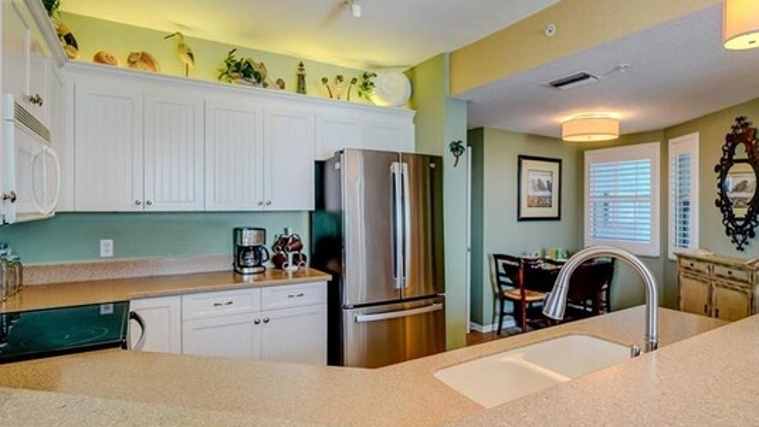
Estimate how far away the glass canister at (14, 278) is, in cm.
233.8
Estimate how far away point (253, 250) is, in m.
3.018
